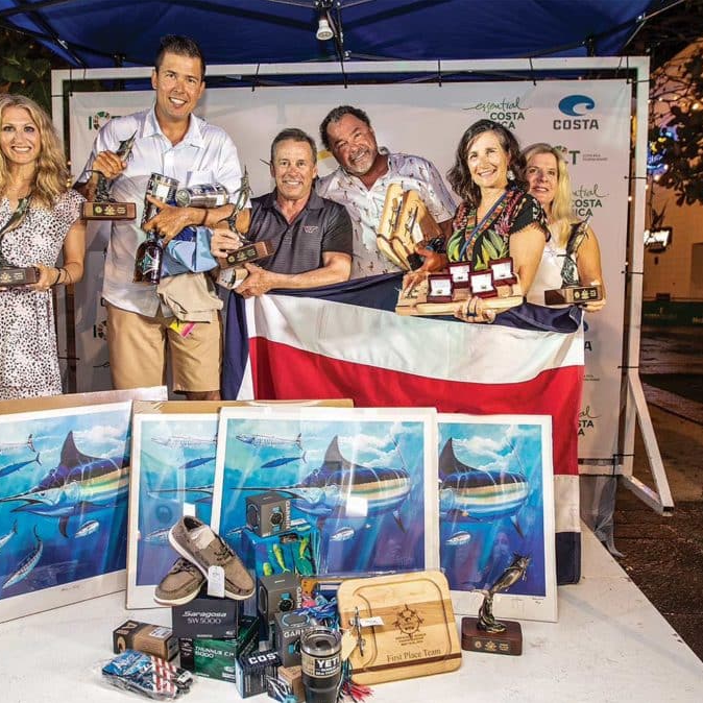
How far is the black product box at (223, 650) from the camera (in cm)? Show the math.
Edge pixels: (180, 667), (258, 640)
True span parallel to the image plane: about 16.8 cm
Span in pixels = sqrt((258 - 180)^2 + (667 - 640)^2) = 83 px
Focal length: about 770 px
Distance from the camera = focal length * true span / span in pixels = 770 * 16.8 / 83 = 155.9 cm
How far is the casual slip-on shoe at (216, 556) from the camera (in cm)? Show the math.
Edge pixels: (177, 521), (251, 596)
True span parallel to the image plane: about 22.7 cm
Span in pixels = sqrt((251 - 177)^2 + (596 - 521)^2) = 105 px
Distance from the camera = focal length * true span / span in pixels = 770 * 22.7 / 105 = 166.5 cm
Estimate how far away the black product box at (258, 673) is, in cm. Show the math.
Edge pixels: (257, 650), (257, 695)
True span parallel to the image plane: about 8.8 cm
Span in pixels = 695 - 650 = 45 px
Distance from the camera = focal length * true span / span in pixels = 770 * 8.8 / 45 = 150.6 cm
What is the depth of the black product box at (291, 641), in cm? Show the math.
Edge pixels: (292, 610), (292, 667)
True span parallel to the image plane: about 11.3 cm
Span in pixels = 667 - 610 = 57 px
Distance from the camera = focal length * true span / span in pixels = 770 * 11.3 / 57 = 152.6 cm
